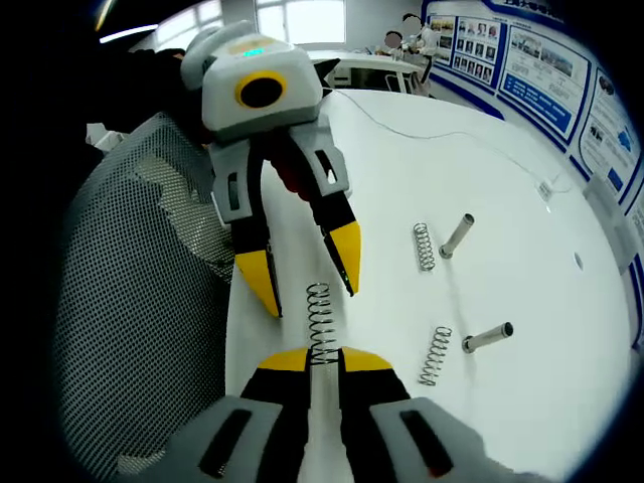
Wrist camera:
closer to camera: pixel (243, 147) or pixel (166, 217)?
pixel (243, 147)
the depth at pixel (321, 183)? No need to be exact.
around 13cm
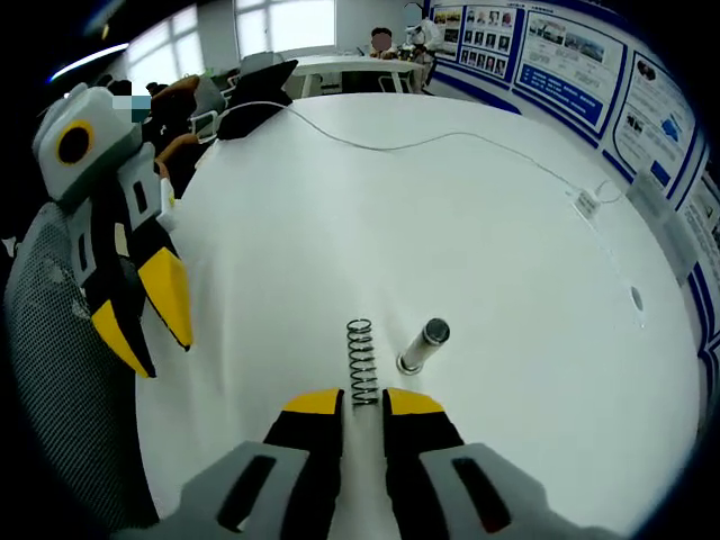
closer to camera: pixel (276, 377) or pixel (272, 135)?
pixel (276, 377)
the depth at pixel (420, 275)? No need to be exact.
around 17cm
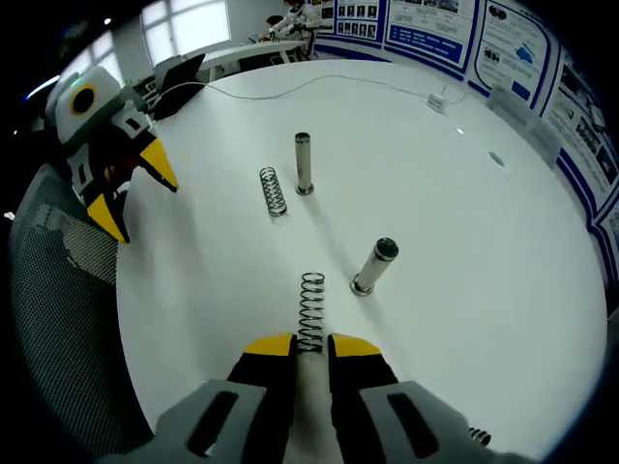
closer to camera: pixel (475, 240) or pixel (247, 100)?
pixel (475, 240)
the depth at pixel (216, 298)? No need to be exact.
around 13cm
